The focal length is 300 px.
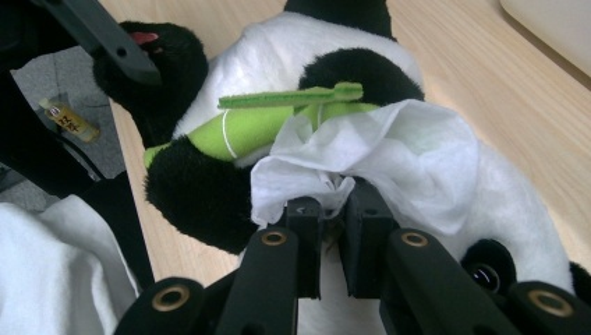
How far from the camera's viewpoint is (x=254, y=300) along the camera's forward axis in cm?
5.2

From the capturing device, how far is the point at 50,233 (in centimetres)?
25.7

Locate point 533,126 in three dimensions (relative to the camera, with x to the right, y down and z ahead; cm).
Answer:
(16.4, -2.9, 20.7)

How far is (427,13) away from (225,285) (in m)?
0.291

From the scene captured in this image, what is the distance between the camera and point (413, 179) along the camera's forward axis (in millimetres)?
93

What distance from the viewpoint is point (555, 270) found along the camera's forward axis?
0.293 feet

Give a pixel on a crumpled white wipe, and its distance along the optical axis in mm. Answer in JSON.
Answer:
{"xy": [377, 164], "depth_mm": 93}

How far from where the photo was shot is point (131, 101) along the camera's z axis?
11.2 centimetres

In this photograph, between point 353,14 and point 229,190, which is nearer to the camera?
point 229,190

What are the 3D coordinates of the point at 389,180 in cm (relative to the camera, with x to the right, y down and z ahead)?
(2.9, 0.4, 9.3)

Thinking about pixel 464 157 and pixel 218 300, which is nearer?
pixel 218 300

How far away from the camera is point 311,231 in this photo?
0.254 ft

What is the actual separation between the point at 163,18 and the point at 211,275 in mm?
269

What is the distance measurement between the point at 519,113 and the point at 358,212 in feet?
0.668

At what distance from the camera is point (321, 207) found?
8.2 cm

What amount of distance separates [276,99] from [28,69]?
1.779 metres

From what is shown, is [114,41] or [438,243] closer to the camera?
[438,243]

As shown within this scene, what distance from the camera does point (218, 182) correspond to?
11.9 cm
